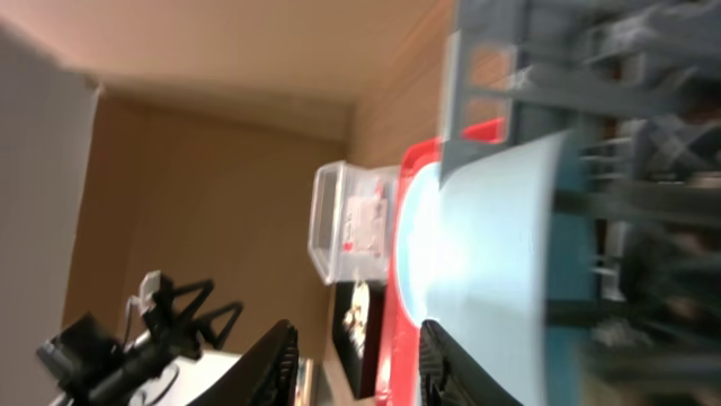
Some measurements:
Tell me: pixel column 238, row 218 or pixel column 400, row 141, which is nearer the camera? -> pixel column 400, row 141
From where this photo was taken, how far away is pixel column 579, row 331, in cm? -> around 17cm
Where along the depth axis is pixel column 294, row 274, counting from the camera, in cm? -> around 110cm
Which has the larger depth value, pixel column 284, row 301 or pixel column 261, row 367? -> pixel column 284, row 301
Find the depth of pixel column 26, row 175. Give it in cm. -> around 104cm
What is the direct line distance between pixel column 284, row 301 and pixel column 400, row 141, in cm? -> around 69cm
